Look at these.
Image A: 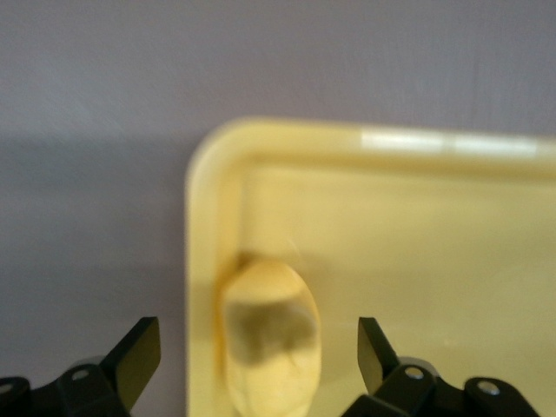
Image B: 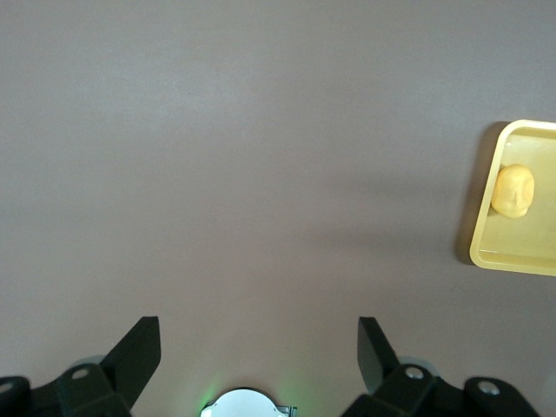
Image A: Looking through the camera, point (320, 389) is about 22.6 centimetres away.
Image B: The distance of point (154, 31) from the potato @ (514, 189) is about 65.4 centimetres.
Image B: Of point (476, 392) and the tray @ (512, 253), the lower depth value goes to point (476, 392).
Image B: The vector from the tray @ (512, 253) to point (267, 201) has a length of 46.7 centimetres.
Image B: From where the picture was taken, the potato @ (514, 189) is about 55.3 centimetres away.
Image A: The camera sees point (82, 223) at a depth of 20.3 centimetres.
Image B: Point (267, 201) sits 61.3 centimetres from the camera.
